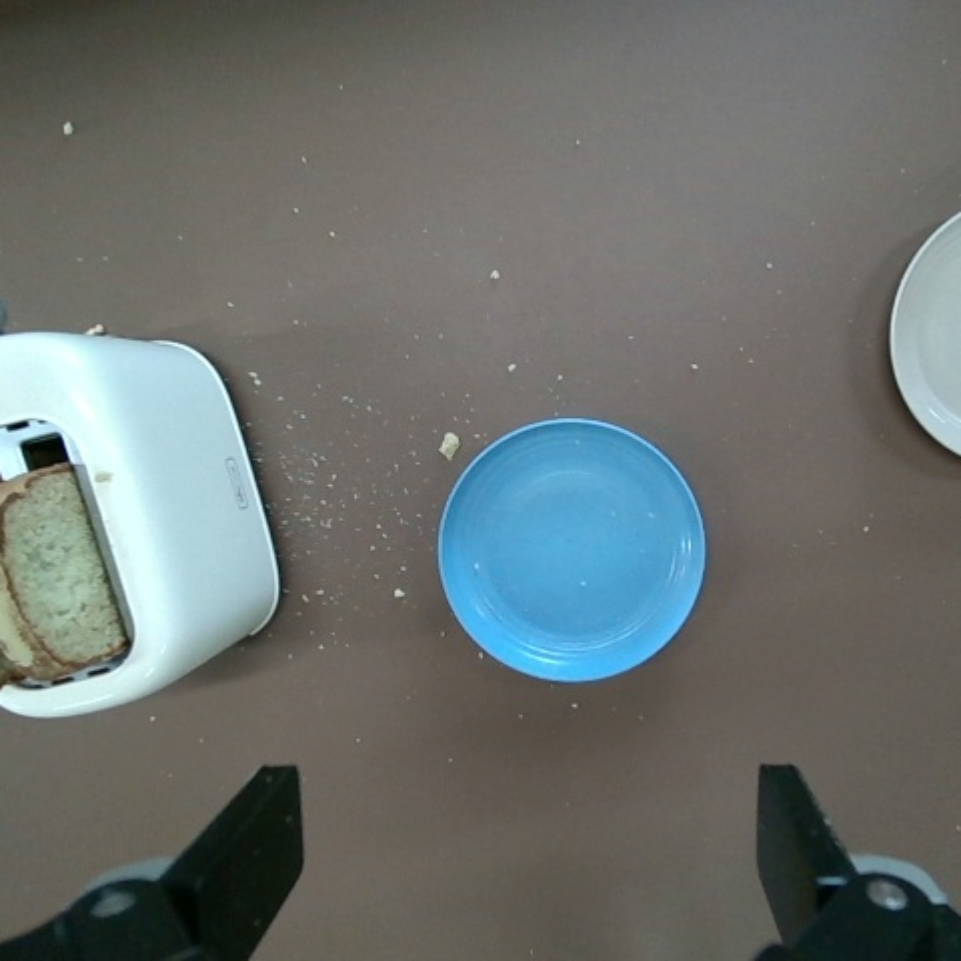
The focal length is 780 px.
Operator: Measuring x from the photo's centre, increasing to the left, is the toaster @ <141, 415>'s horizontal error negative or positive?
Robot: positive
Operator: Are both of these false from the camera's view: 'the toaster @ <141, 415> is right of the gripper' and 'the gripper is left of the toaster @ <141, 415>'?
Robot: yes
